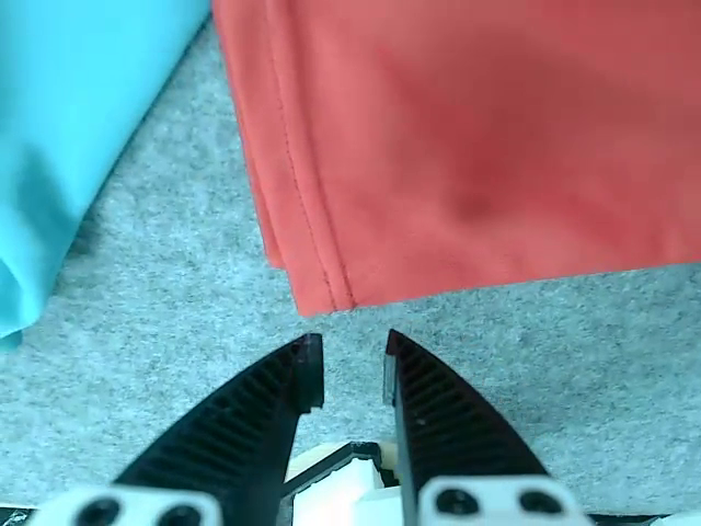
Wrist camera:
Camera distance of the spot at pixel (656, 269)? 7.1 in
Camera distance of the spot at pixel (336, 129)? 5.5 in
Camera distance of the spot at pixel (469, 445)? 3.5 in
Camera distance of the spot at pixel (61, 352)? 7.6 in
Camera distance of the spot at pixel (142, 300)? 7.0 in
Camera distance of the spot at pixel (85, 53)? 4.4 in
